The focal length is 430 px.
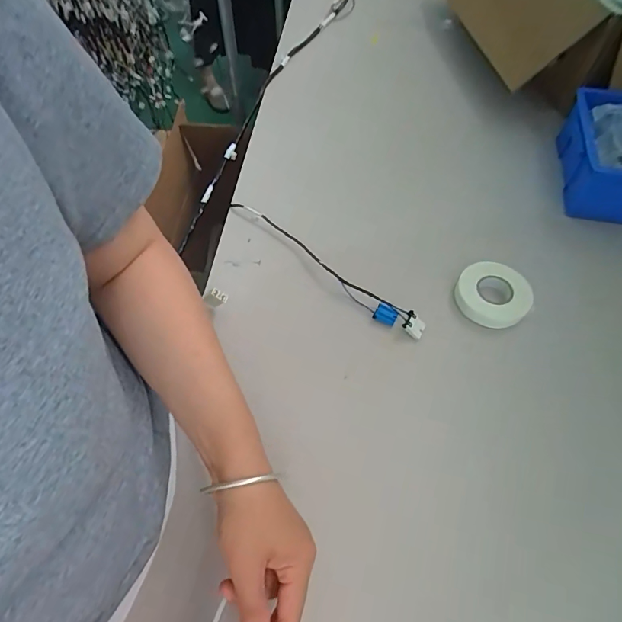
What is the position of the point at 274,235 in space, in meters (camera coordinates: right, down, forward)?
(-0.051, -0.104, 0.589)

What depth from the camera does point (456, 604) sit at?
47.7cm

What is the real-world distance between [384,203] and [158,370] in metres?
1.022

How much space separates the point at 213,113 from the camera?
1.860 metres

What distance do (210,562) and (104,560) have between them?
0.218 m

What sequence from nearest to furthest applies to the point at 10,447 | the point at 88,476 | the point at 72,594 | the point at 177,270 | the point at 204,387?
the point at 10,447 < the point at 88,476 < the point at 72,594 < the point at 204,387 < the point at 177,270

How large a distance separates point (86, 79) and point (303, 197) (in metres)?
1.156

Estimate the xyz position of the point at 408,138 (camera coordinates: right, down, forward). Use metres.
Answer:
(0.237, -0.422, 1.051)

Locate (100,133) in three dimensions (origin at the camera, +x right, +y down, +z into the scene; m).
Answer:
(-0.128, -0.109, 0.262)

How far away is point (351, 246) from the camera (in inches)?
54.25

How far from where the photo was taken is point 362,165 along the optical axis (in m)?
1.221

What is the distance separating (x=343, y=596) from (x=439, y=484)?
16.9 cm

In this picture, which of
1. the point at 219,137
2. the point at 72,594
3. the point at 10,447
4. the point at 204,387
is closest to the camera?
the point at 10,447

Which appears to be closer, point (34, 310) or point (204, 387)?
point (34, 310)

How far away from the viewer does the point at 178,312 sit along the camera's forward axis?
353 millimetres

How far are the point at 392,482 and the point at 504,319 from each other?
0.234m

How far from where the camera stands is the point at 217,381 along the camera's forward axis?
34.4 centimetres

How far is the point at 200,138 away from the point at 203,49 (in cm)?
71.4

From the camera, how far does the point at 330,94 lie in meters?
1.080

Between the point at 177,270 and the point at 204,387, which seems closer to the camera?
the point at 204,387

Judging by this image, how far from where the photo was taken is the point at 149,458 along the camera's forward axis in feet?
1.195

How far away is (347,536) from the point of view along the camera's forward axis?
0.512 meters

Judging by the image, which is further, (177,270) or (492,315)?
(492,315)
